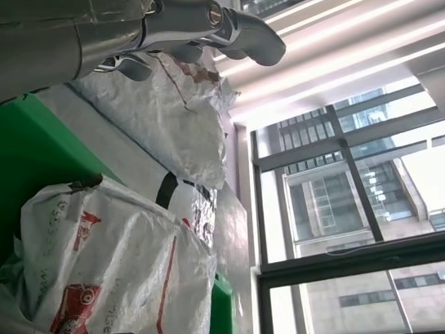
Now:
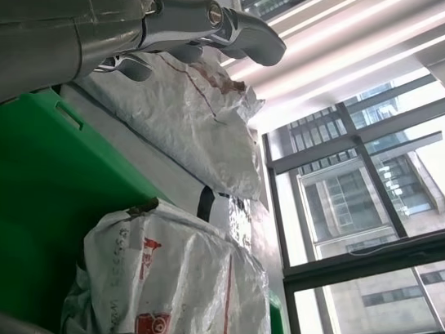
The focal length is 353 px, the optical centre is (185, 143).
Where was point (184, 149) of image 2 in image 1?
[149, 133]
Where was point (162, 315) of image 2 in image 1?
[92, 287]
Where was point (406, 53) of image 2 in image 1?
[397, 61]
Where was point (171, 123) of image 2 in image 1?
[137, 107]
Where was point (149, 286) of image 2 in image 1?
[83, 258]
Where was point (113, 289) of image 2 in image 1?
[45, 258]
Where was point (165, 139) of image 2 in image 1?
[129, 122]
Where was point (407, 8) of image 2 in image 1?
[401, 16]
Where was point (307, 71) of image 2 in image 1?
[299, 71]
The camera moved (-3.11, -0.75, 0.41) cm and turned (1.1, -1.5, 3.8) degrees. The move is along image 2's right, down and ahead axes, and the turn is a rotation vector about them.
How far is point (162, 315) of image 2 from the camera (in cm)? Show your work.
In image 1: (92, 287)
Lens distortion: small
Without the rotation = (92, 287) rotated by (-1.1, 1.5, -3.8) degrees = (111, 300)
Shift in x = 111 - 162 = -51 px
Pixels from centre = 111 - 185 = -74 px
Depth = (focal length * move right - pixels from centre * move ahead) / shift = (353 * (-3.11) - (-74) * 0.41) / (-51) = (-1097.83 - (-30.34)) / (-51) = -1067.49 / (-51) = 20.9 cm
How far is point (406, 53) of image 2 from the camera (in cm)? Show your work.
In image 1: (397, 61)
Lens distortion: small
Without the rotation = (397, 61) rotated by (-1.1, 1.5, -3.8) degrees = (403, 53)
Shift in x = 403 - 406 = -3 px, too small to triangulate
Depth by eye ≈ 347.6 cm
